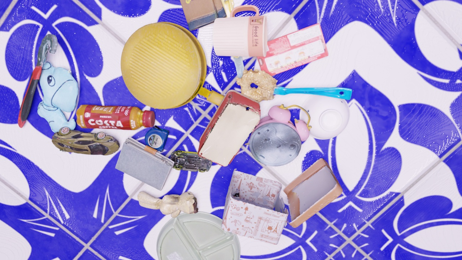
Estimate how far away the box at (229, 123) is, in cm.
74.6
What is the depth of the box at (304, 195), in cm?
75.2
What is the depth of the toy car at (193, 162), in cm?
81.7
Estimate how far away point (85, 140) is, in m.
0.781
